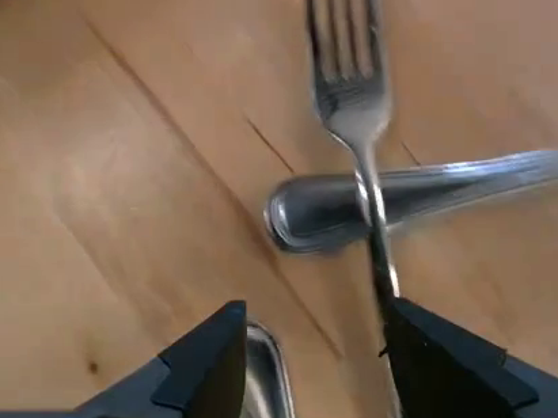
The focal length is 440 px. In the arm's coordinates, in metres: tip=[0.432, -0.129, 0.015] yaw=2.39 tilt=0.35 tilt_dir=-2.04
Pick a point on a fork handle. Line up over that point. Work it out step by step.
Fork handle: pixel (378, 257)
Where the gripper would land: (321, 306)
Error right in the image ≈ 0.016 m
Error up in the image ≈ 0.015 m
Image right, in the arm's axes = (cos(yaw), sin(yaw)) = (cos(2.39), sin(2.39)) = (-0.731, 0.683)
Image up, in the arm's axes = (-sin(yaw), cos(yaw)) = (-0.683, -0.731)
Move = error right * image right + error up * image up = 0.016 * (-0.731, 0.683) + 0.015 * (-0.683, -0.731) = (-0.022, 0.000) m
Goal = tip + move = (0.432, -0.129) + (-0.022, 0.000) = (0.410, -0.129) m
Distance to move = sqrt((-0.022)^2 + 0.000^2) = 0.022 m
Already lined up (within 0.02 m)? 0.022 >= 0.02, so no
